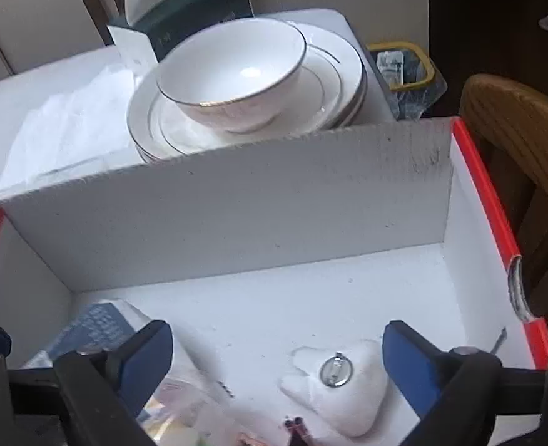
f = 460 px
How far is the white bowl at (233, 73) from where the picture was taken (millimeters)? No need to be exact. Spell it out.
Three hundred seventy-one millimetres
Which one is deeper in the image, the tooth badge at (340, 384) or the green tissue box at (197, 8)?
The green tissue box
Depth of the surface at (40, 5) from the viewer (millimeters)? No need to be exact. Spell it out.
One thousand one hundred forty-three millimetres
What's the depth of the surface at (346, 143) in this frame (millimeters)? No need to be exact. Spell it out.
Two hundred thirty-seven millimetres
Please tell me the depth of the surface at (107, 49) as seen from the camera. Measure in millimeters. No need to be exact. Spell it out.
Six hundred millimetres
